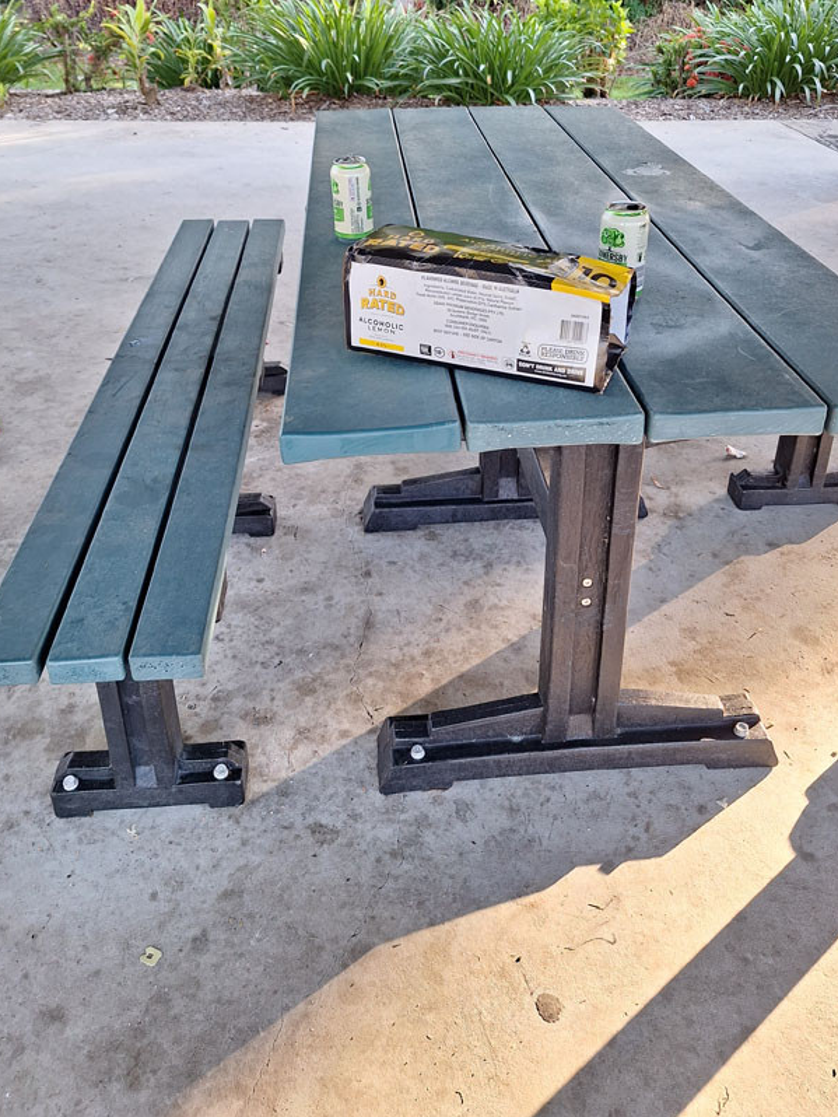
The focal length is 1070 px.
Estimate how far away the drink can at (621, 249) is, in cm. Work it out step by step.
Opposite edges: (645, 205), (636, 298)
Actual size ≈ 15.8 cm
Size in pixels = √((645 − 636)² + (298 − 205)²) = 93 px
Distance from the camera = focal length × actual size ÷ size in pixels = 1070 × 15.8 ÷ 93 = 181.8 cm
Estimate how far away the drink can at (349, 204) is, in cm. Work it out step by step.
Opposite edges: (348, 157), (355, 241)
Actual size ≈ 16.9 cm
Size in pixels = √((355 − 348)² + (241 − 157)²) = 84 px
Distance from the camera = focal length × actual size ÷ size in pixels = 1070 × 16.9 ÷ 84 = 215.3 cm
